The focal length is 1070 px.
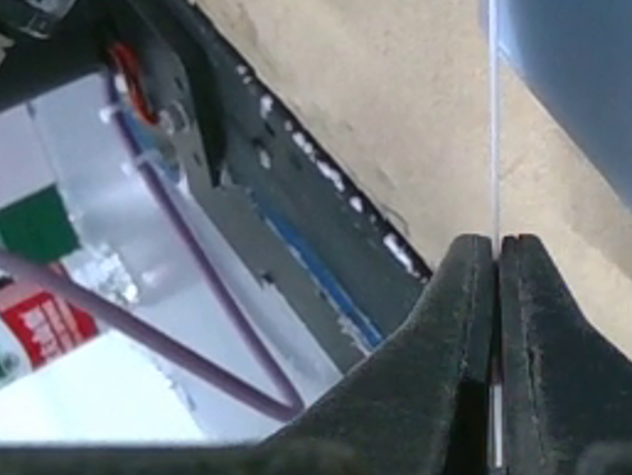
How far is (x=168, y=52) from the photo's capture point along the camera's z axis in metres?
0.392

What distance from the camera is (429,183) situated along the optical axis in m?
0.268

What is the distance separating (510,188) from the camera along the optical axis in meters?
0.229

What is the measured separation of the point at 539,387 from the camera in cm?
8.9

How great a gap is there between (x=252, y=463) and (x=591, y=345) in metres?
0.070

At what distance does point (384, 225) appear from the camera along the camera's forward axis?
0.311 metres

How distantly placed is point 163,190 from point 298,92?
231 millimetres

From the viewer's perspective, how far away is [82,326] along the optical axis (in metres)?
0.824

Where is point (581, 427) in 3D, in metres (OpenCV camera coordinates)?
(0.020, 0.014, 0.081)

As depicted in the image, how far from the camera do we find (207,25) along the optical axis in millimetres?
369

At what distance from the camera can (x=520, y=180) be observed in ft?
0.734

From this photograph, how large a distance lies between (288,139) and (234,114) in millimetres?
45

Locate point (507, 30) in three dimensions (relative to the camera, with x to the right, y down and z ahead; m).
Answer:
(0.033, -0.035, 0.177)

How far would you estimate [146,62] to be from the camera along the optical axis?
0.423 metres

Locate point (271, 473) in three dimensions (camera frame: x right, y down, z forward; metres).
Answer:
(-0.001, 0.007, 0.036)
